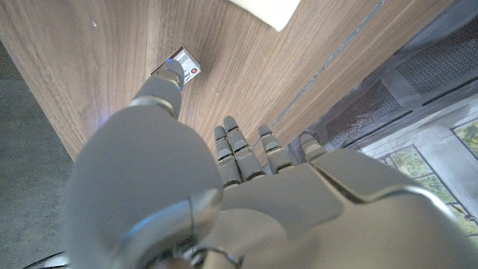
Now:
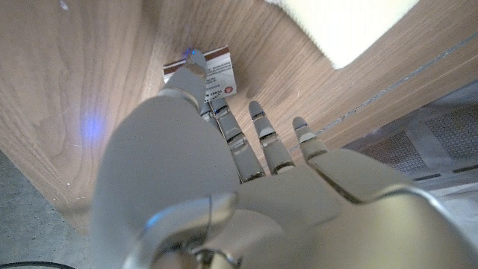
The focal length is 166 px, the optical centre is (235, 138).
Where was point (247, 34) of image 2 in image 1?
[208, 19]
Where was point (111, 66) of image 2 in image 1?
[123, 59]
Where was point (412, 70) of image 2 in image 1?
[359, 22]
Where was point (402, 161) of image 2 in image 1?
[381, 107]
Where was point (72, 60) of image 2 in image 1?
[100, 59]
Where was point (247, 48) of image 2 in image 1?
[211, 29]
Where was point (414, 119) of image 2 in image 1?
[387, 67]
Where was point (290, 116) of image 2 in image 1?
[265, 82]
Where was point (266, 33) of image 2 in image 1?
[221, 16]
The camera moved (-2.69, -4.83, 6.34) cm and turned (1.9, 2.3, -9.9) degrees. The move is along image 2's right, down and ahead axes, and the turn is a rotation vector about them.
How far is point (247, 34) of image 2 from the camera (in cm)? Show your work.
In image 1: (208, 19)
Lens distortion: small, but non-square pixels can throw off triangulation
Depth ≈ 12.9 cm
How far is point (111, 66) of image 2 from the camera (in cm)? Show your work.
In image 1: (123, 59)
Lens distortion: small, but non-square pixels can throw off triangulation
Depth ≈ 12.1 cm
